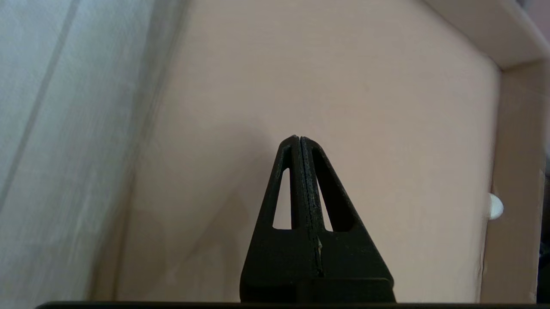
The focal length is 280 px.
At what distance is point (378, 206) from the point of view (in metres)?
0.230

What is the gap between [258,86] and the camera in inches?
6.82

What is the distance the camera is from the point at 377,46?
0.227m

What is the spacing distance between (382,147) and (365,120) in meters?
0.029

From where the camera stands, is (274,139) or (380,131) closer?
(274,139)

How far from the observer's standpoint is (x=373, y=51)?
226mm

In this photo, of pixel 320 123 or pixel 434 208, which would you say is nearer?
pixel 320 123

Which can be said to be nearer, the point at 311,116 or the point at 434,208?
the point at 311,116

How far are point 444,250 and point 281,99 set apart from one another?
20.9 cm

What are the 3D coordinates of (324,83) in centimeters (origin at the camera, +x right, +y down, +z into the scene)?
(3.6, -5.5, 20.7)

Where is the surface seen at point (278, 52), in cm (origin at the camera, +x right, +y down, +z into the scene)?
(0.1, -6.9, 18.2)

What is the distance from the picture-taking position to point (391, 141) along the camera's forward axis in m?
0.241

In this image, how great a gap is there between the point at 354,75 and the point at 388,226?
129 mm

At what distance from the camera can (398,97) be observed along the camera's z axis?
0.796 feet

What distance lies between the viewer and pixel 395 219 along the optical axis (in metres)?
0.240

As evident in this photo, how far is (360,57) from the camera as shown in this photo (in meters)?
0.220

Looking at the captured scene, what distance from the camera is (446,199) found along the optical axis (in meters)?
0.271

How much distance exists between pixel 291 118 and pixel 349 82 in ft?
0.205

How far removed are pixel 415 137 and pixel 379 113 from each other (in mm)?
48

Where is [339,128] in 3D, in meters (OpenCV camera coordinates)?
(0.049, -0.023, 0.214)

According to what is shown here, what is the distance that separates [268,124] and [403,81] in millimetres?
140
